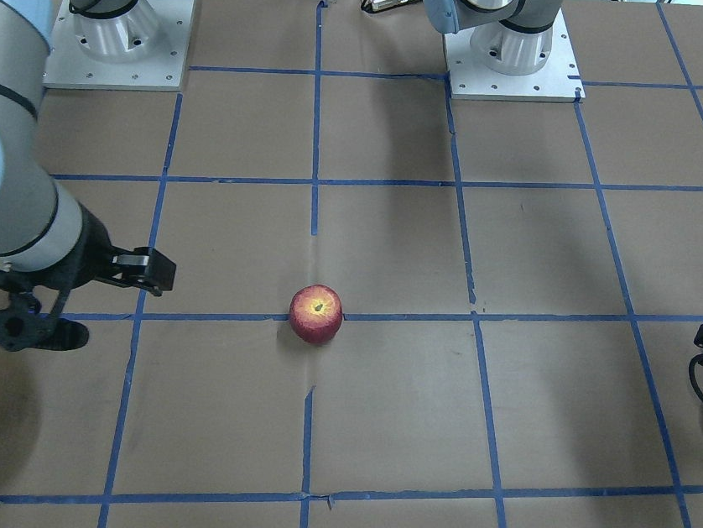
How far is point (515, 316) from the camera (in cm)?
86.9
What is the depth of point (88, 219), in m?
0.481
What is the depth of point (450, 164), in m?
1.000
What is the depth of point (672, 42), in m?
1.174
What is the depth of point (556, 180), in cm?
99.7
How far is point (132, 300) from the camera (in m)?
0.855
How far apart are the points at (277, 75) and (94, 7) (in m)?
0.321
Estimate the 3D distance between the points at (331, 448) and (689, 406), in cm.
49.8
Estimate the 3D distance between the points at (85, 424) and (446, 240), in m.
0.576
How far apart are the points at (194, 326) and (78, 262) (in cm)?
38.2
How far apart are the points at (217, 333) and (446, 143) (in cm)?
50.4
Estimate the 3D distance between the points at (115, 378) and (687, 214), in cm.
92.8
